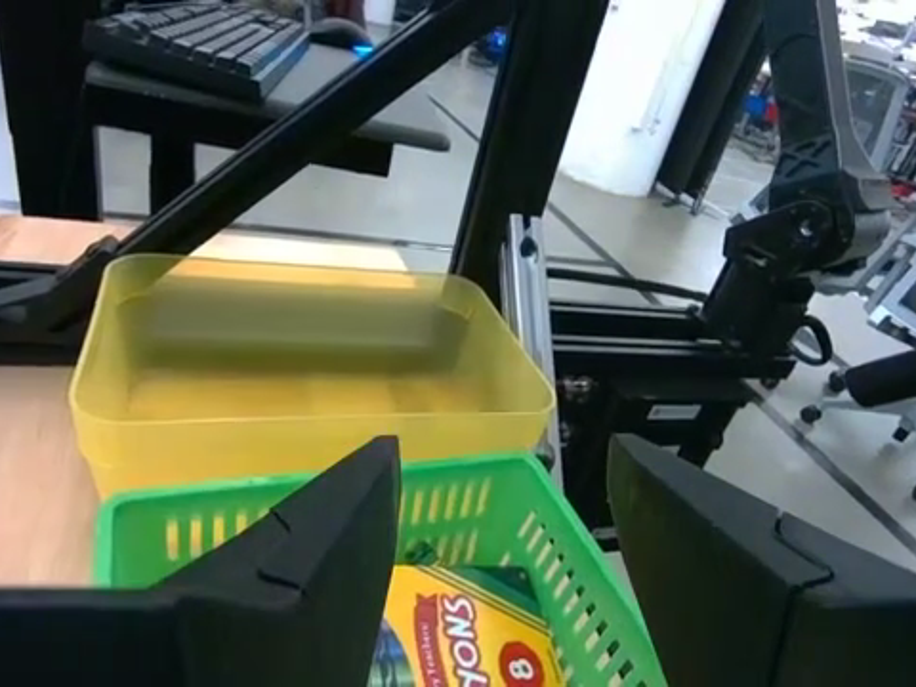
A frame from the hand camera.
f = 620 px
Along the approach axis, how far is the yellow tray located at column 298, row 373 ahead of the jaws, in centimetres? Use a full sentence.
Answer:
The approach-axis offset between the TCP and the yellow tray located at column 298, row 373 is 22.1 cm.
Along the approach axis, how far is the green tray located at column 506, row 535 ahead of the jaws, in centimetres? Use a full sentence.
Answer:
The approach-axis offset between the TCP and the green tray located at column 506, row 535 is 10.7 cm.
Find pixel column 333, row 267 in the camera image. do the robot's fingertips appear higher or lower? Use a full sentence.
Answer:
In the camera image, the robot's fingertips appear lower than pixel column 333, row 267.
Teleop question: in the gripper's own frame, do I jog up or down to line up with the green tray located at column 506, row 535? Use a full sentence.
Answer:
For pointing at the green tray located at column 506, row 535, the required vertical shift in the tool frame is down.
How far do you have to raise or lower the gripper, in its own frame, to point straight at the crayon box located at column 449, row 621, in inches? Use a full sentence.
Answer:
The up/down offset of the crayon box located at column 449, row 621 from the tool axis, in the gripper frame, is 3.6 in down.
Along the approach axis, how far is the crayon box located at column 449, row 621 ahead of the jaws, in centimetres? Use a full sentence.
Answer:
The approach-axis offset between the TCP and the crayon box located at column 449, row 621 is 5.8 cm.
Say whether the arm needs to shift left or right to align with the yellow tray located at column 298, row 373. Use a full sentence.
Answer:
The lateral correction needed for the yellow tray located at column 298, row 373 is to the left.
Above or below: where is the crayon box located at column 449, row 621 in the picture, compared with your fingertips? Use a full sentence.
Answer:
The crayon box located at column 449, row 621 appears below the fingertips in the picture.
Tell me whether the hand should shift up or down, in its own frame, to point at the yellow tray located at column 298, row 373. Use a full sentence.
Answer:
In gripper coordinates, the vertical direction toward the yellow tray located at column 298, row 373 is down.
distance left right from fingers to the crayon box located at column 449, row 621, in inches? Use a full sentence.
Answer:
The horizontal offset in the image from the tool tip to the crayon box located at column 449, row 621 is 0.5 in left.
